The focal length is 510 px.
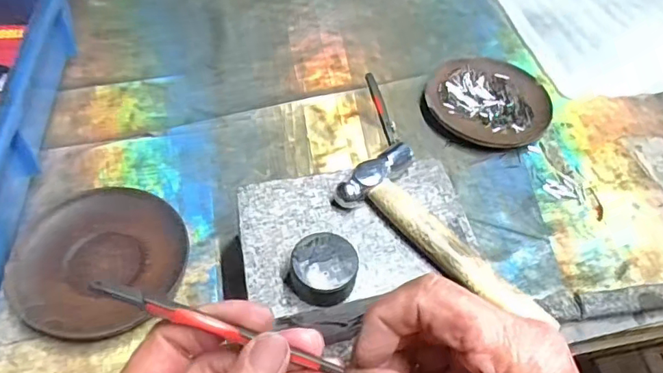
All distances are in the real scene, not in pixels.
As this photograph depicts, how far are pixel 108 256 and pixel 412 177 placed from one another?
0.221 meters

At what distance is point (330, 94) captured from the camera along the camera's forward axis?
1.601 ft

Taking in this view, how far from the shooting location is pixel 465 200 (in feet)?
1.385

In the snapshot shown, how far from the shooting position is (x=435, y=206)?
342 mm

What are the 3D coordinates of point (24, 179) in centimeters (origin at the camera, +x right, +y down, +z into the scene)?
(-23.1, -0.5, 38.8)

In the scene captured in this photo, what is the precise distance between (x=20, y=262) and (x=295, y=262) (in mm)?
197

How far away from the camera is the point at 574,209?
0.425 meters

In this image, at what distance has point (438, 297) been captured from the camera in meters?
0.180

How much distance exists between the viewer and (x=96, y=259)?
361mm

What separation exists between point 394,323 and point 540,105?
1.192 feet

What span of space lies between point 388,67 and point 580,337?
0.966 feet

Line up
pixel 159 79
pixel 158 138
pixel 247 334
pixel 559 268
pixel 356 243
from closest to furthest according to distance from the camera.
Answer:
pixel 247 334 → pixel 356 243 → pixel 559 268 → pixel 158 138 → pixel 159 79

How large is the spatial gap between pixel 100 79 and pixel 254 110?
14.9 centimetres

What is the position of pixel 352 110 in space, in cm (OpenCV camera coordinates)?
(1.9, -7.1, 47.5)

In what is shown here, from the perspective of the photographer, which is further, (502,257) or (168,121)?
(168,121)

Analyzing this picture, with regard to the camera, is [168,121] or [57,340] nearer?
[57,340]

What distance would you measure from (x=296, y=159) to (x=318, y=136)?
0.034 m

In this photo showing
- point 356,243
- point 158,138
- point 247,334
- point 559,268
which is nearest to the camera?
point 247,334

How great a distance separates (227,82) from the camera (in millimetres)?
485

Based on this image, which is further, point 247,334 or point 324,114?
point 324,114

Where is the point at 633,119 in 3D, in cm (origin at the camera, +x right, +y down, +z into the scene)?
(29.1, -6.4, 49.7)

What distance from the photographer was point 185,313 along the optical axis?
0.644 feet

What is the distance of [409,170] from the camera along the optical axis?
0.360 m
